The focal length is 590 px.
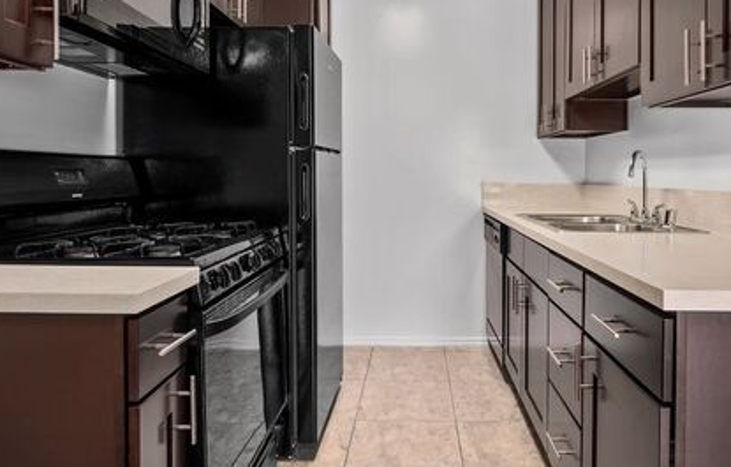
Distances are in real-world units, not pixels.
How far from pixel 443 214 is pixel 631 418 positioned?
2.46 m

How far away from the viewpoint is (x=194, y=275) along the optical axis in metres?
1.40

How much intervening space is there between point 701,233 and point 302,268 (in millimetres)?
1481

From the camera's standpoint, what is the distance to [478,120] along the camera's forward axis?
142 inches

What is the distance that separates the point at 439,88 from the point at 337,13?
2.56 ft

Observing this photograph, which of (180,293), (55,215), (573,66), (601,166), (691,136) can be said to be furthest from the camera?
(601,166)

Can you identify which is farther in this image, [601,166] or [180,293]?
[601,166]

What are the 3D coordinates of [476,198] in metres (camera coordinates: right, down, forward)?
(0.70, -0.22, 3.65)

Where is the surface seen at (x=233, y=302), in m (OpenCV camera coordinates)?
(-0.36, 0.18, 1.67)

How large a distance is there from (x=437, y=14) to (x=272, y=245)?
2.13 m

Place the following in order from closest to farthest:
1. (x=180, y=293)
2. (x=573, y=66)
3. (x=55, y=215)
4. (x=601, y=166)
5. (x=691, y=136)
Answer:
(x=180, y=293), (x=55, y=215), (x=691, y=136), (x=573, y=66), (x=601, y=166)

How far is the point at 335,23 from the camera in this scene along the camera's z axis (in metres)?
3.57

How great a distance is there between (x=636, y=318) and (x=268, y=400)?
1317 millimetres

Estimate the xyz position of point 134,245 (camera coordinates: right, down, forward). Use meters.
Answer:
(-0.63, 0.03, 1.70)

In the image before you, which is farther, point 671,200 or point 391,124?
point 391,124

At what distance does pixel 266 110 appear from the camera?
2250mm

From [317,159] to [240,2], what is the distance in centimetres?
87

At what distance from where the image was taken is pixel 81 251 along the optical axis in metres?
1.64

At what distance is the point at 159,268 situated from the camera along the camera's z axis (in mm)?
1402

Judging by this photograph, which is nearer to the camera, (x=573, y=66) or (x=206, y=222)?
(x=206, y=222)

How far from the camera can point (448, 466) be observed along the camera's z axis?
227 centimetres

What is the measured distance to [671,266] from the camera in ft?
4.19

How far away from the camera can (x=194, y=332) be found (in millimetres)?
1431
